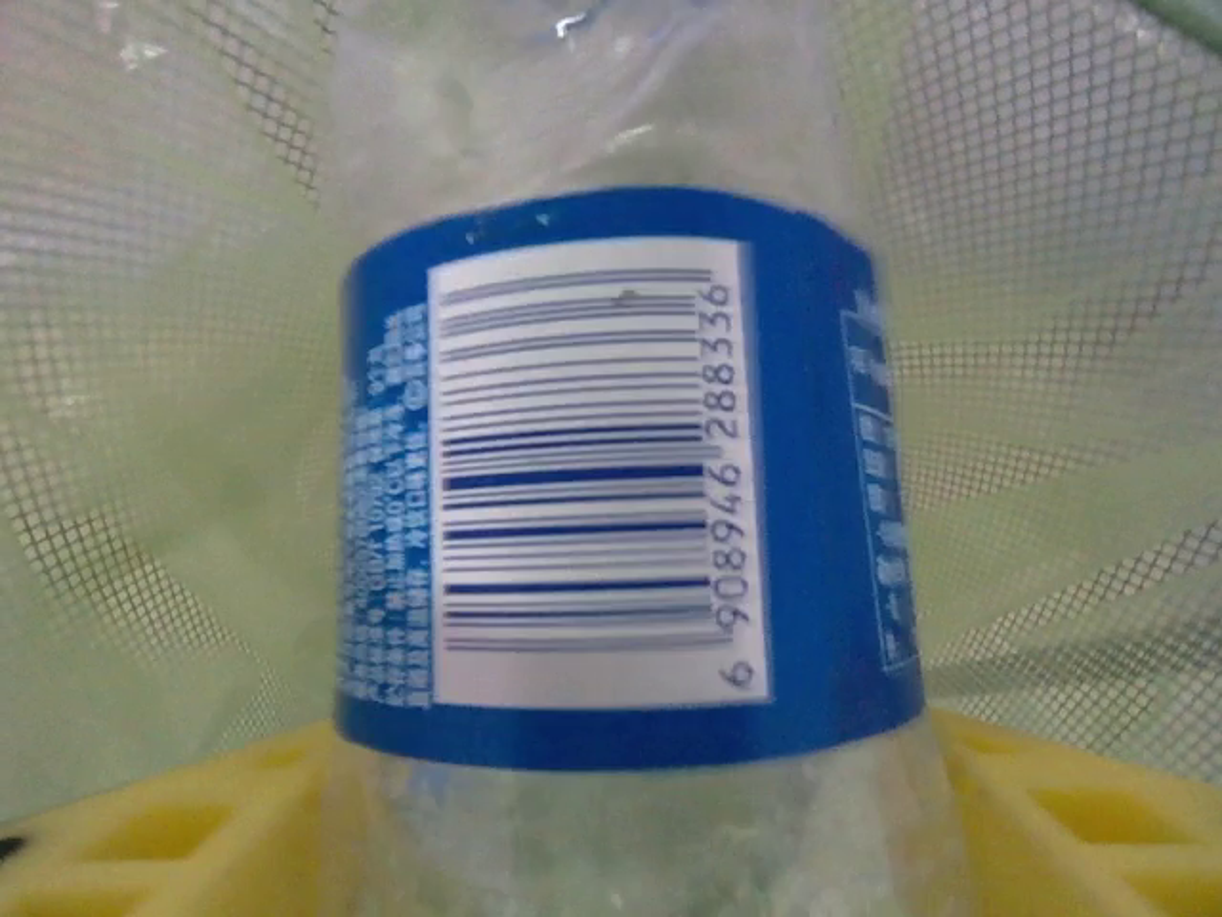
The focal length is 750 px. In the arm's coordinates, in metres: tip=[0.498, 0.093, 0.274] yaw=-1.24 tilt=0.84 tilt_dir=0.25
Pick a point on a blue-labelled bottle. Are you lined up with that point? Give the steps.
Blue-labelled bottle: at (631, 480)
Going straight down, the gripper lands at: (630, 751)
Gap right in the image: about -0.003 m
Gap up in the image: about 0.021 m
Image right, in the arm's axes = (cos(yaw), sin(yaw)) = (cos(-1.24), sin(-1.24)) = (0.325, -0.946)
Image up, in the arm's axes = (-sin(yaw), cos(yaw)) = (0.946, 0.325)
Move = gap right * image right + gap up * image up = -0.003 * (0.325, -0.946) + 0.021 * (0.946, 0.325) = (0.019, 0.010) m
Goal = tip + move = (0.498, 0.093) + (0.019, 0.010) = (0.517, 0.103) m
Distance to move = sqrt(0.019^2 + 0.010^2) = 0.021 m
Lined up (within 0.02 m)? 0.021 >= 0.02, so no
